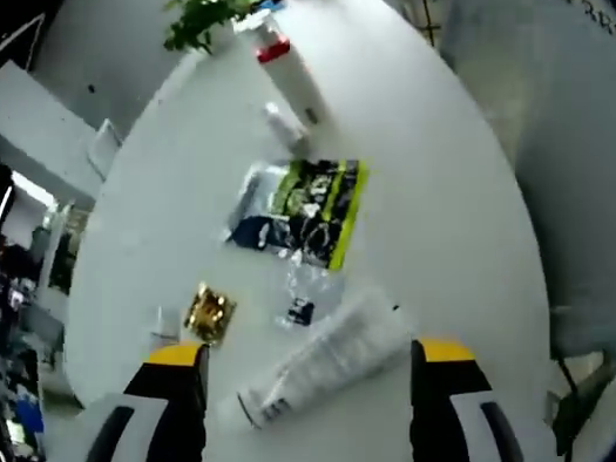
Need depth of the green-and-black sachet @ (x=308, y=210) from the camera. 25.7 centimeters
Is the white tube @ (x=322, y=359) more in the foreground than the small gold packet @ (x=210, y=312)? yes
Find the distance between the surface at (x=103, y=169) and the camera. 85.0 centimeters
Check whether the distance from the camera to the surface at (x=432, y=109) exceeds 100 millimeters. yes
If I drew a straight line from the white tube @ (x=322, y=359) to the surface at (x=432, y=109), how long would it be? 28.6 centimeters
